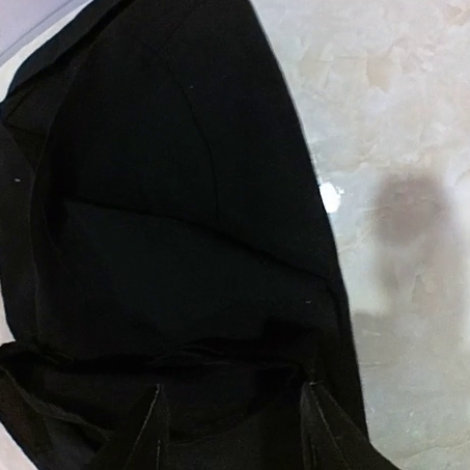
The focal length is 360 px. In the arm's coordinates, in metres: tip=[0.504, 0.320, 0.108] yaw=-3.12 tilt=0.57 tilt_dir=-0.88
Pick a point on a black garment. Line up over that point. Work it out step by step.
Black garment: at (176, 304)
Spot straight below the gripper: (291, 327)
Error right in the image ≈ -0.061 m
Error up in the image ≈ 0.009 m
Image right, in the arm's axes = (cos(yaw), sin(yaw)) = (cos(-3.12), sin(-3.12)) = (-1.000, -0.022)
Image up, in the arm's axes = (-sin(yaw), cos(yaw)) = (0.022, -1.000)
Move = error right × image right + error up × image up = -0.061 × (-1.000, -0.022) + 0.009 × (0.022, -1.000) = (0.061, -0.008) m
Goal = tip + move = (0.504, 0.320) + (0.061, -0.008) = (0.565, 0.312) m
Distance to move = √(0.061² + (-0.008)²) = 0.062 m
Lined up already (within 0.02 m)? 0.062 ≥ 0.02, so no
